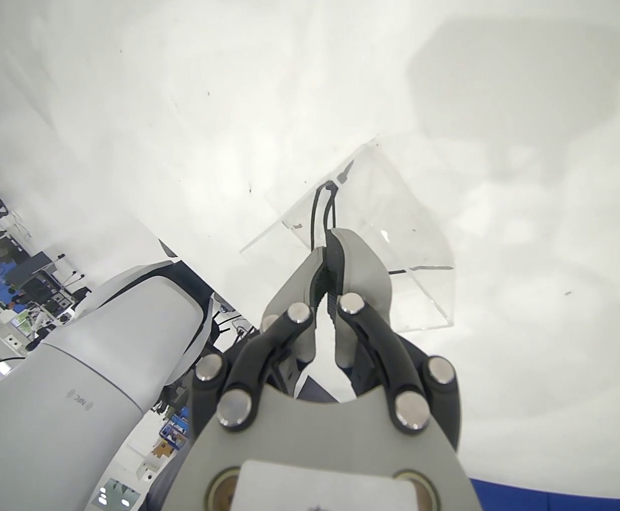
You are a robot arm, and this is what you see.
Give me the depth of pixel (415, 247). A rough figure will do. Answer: roughly 0.14 m
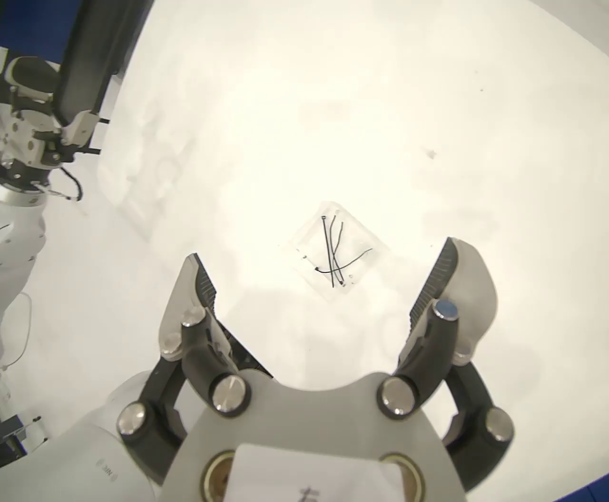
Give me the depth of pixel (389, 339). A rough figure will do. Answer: roughly 0.30 m
